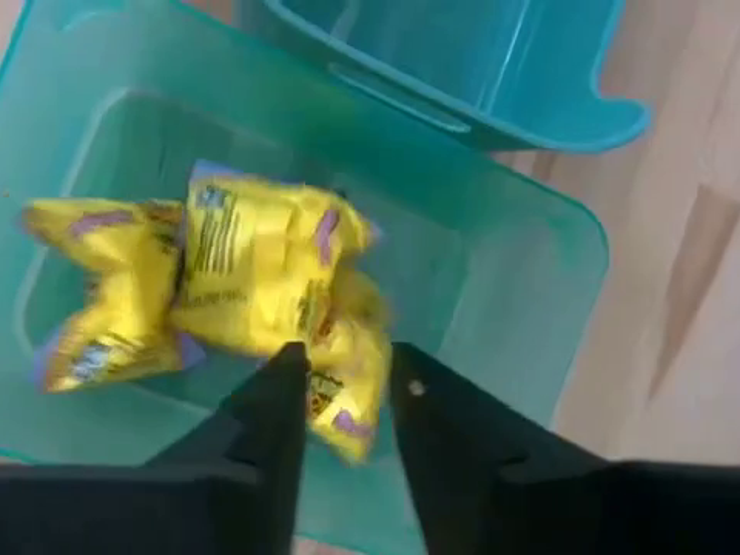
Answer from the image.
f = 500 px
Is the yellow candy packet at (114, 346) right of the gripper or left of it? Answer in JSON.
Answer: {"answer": "left"}
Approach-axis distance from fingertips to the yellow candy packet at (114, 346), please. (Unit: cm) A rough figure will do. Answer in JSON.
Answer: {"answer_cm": 3}
